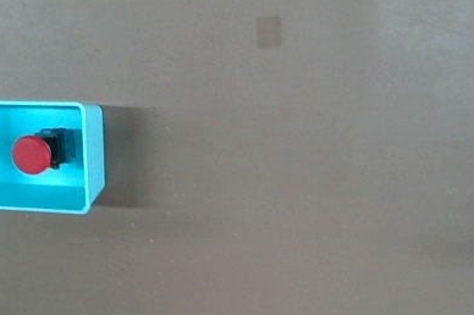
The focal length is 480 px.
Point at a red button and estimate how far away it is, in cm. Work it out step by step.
Pixel: (31, 153)
Endpoints: (12, 155), (50, 155)
Size in the image = 50 - 12 = 38 px
Physical size ≈ 3.7 cm
Depth = focal length * physical size / size in the image = 480 * 3.7 / 38 = 46.7 cm
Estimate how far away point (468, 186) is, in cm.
47.5
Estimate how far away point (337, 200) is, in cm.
49.6
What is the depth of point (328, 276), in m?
0.52
